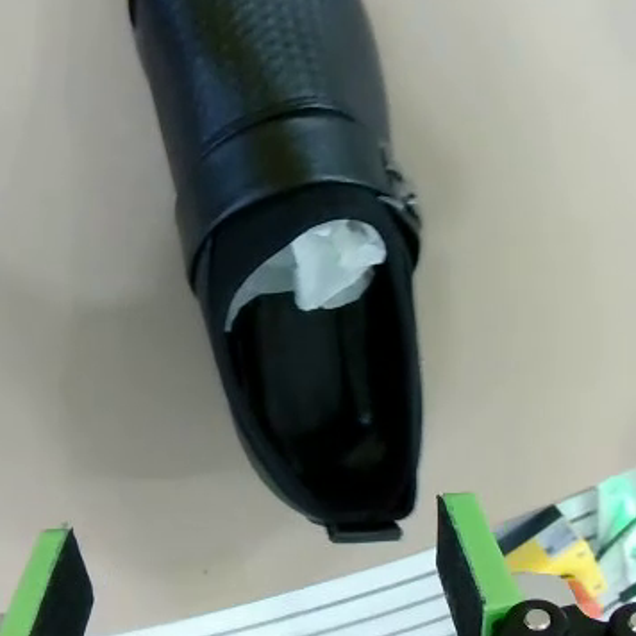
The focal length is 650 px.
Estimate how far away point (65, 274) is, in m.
0.265
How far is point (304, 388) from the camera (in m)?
0.200
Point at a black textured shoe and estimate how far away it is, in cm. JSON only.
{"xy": [249, 15], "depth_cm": 18.4}
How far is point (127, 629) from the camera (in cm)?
33.8
